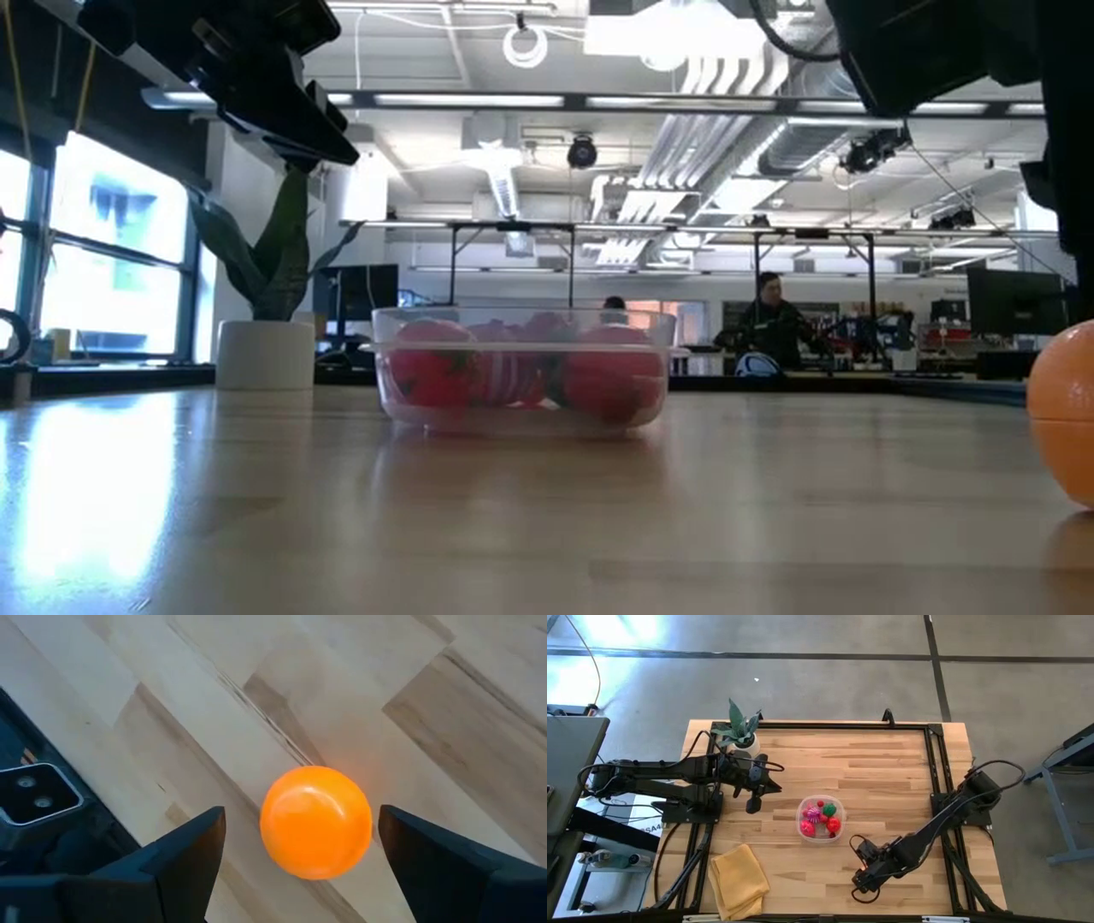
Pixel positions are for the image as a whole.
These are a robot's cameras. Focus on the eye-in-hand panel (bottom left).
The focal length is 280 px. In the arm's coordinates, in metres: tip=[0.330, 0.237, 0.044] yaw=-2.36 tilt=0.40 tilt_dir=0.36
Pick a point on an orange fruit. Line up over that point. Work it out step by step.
Orange fruit: at (316, 820)
Where the gripper would land: (302, 817)
Gap right in the image ≈ 0.005 m
Gap up in the image ≈ -0.001 m
Image right, in the arm's axes = (cos(yaw), sin(yaw)) = (cos(-2.36), sin(-2.36)) = (-0.710, -0.704)
Image up, in the arm's axes = (-sin(yaw), cos(yaw)) = (0.704, -0.710)
Move = gap right · image right + gap up · image up = 0.005 · (-0.710, -0.704) + (-0.001) · (0.704, -0.710) = (-0.004, -0.003) m
Target = tip + move = (0.330, 0.237) + (-0.004, -0.003) = (0.326, 0.234) m
Length of the move = √((-0.004)² + (-0.003)²) = 0.005 m
Lined up before moving (within 0.02 m)? 0.005 < 0.02, so yes
